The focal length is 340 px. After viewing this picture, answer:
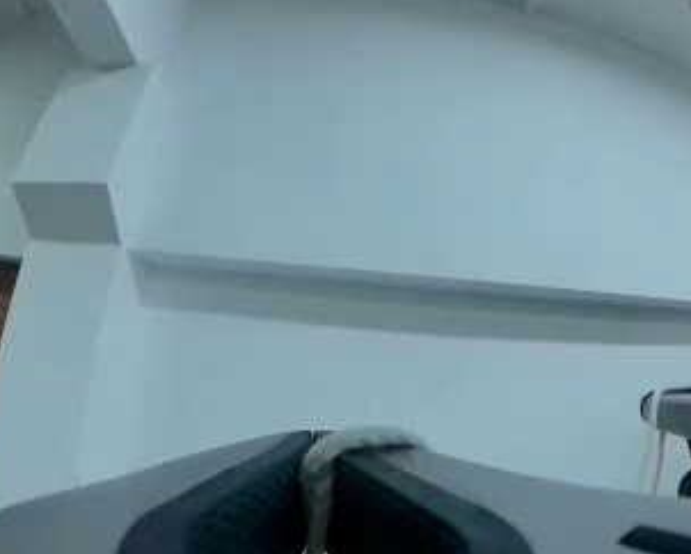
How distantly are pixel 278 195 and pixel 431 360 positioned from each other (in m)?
0.747

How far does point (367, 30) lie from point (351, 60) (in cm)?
24.6

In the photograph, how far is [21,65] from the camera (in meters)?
1.277

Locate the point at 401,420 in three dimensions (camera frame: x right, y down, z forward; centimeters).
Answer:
(18.5, 45.9, 107.1)

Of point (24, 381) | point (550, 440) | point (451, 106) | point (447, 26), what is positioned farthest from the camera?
point (447, 26)

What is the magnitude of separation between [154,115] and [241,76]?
409 mm

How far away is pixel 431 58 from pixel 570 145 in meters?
0.710

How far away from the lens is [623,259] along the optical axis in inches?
45.83

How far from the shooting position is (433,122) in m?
1.254

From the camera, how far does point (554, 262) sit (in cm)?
112.4

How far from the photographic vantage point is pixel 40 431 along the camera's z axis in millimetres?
767

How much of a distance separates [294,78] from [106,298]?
3.554 feet

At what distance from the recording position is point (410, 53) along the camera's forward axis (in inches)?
54.01

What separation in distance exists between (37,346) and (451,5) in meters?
2.397

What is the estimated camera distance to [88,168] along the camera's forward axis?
0.866 meters

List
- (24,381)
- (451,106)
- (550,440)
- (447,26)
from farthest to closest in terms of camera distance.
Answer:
(447,26) → (451,106) → (550,440) → (24,381)

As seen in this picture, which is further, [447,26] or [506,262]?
[447,26]

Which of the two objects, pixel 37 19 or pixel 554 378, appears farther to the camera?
pixel 37 19

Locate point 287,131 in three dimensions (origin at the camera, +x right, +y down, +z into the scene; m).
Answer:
(-0.205, -0.530, 1.182)

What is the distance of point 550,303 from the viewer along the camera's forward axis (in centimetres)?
123.7

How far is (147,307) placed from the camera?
3.599ft

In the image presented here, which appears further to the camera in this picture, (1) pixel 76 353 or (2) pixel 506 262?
(2) pixel 506 262

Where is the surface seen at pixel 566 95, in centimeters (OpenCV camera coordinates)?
(106.8, -84.9, 140.8)
